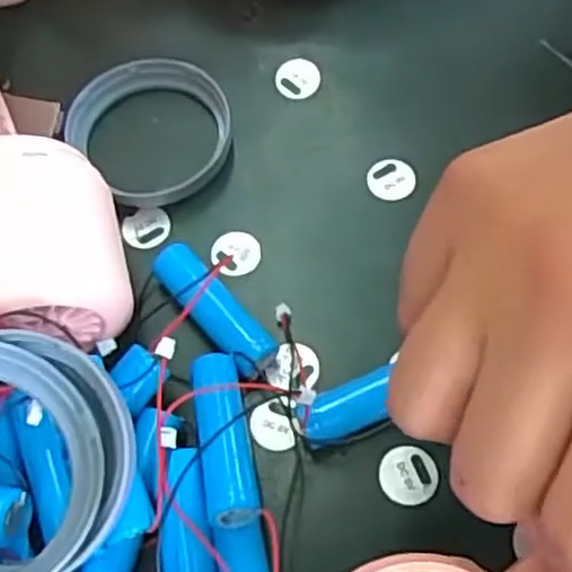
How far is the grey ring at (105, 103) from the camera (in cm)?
28.2
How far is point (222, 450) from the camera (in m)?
0.215
